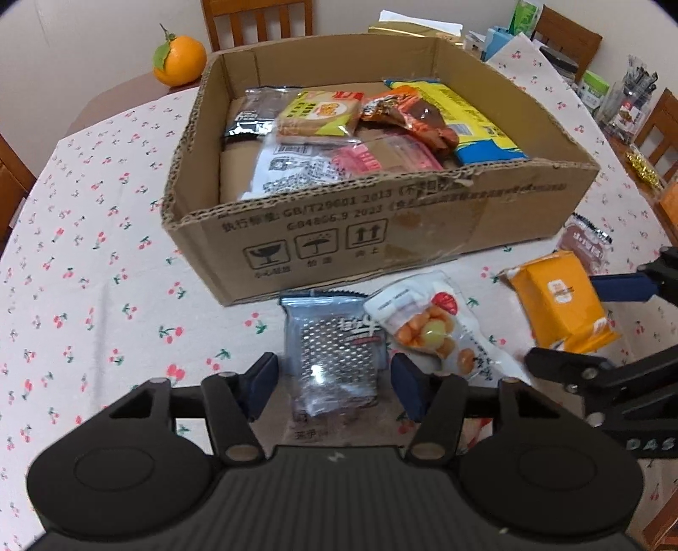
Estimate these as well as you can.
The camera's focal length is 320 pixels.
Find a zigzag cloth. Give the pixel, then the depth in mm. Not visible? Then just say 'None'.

None

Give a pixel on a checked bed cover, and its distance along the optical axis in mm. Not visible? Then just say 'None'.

None

